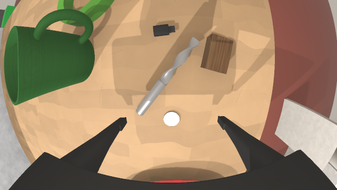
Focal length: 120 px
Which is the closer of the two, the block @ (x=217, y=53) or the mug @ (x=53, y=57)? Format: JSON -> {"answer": "mug"}
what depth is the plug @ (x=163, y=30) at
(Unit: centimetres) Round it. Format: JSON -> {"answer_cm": 12}
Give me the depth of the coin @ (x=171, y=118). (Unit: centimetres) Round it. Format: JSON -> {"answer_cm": 16}
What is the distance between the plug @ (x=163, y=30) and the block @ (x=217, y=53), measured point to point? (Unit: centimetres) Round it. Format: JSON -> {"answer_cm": 6}
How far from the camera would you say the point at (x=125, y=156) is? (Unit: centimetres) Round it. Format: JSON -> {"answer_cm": 18}
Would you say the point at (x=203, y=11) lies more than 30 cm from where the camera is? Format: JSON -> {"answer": false}
